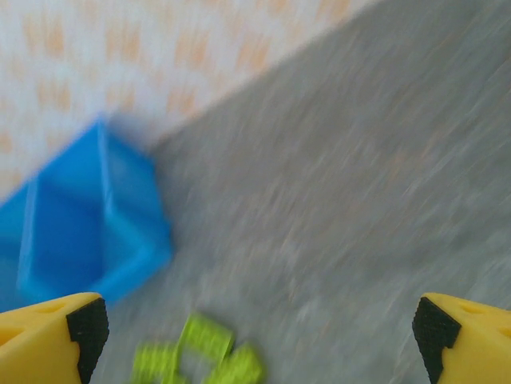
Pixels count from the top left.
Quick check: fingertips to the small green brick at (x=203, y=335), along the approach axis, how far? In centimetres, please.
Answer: 17.1 cm
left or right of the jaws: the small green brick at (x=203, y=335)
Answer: left
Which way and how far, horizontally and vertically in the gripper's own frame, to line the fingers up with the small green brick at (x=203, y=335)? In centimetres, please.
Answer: left 6.2 cm; down 22.4 cm
